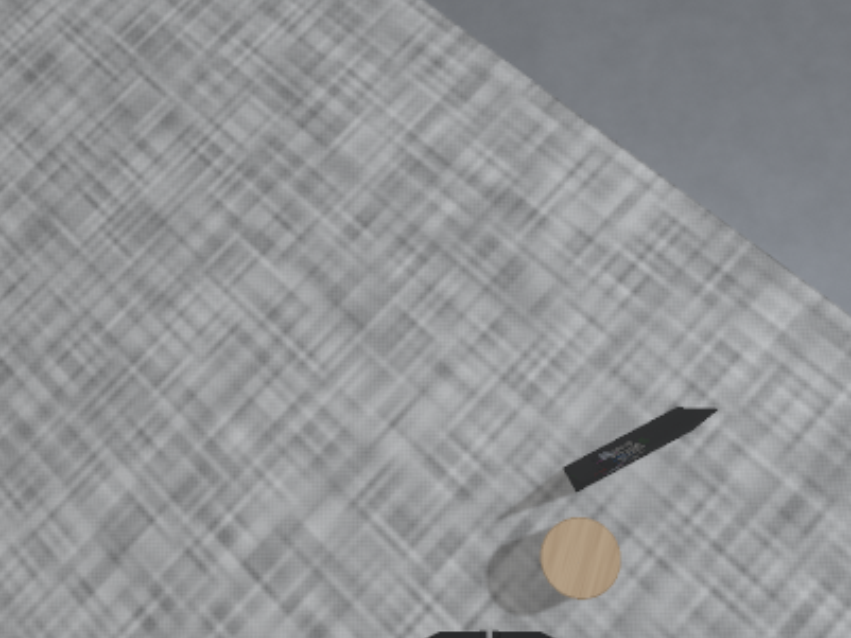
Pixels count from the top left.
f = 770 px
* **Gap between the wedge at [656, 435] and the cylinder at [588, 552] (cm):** 1.1
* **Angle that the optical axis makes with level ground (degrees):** 71
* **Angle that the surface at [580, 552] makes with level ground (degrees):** 0
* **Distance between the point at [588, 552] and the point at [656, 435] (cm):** 4.9
